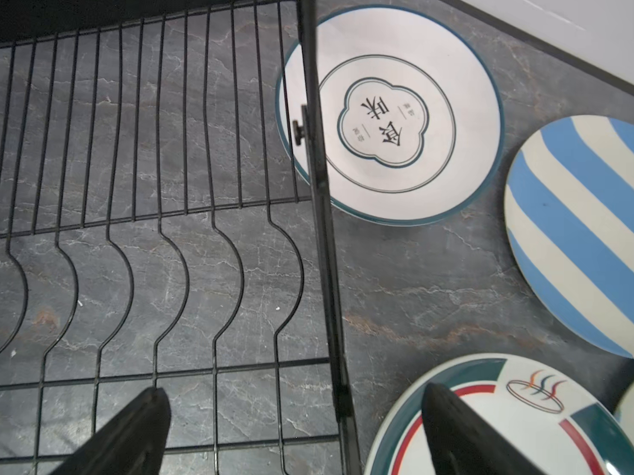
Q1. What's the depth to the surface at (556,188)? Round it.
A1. Somewhere near 28 centimeters.

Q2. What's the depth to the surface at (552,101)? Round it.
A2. Somewhere near 31 centimeters.

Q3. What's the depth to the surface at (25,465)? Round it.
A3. Somewhere near 18 centimeters.

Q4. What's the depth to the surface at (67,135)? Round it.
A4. Somewhere near 22 centimeters.

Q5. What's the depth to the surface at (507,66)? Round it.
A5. Somewhere near 31 centimeters.

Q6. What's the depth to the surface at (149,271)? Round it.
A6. Somewhere near 21 centimeters.

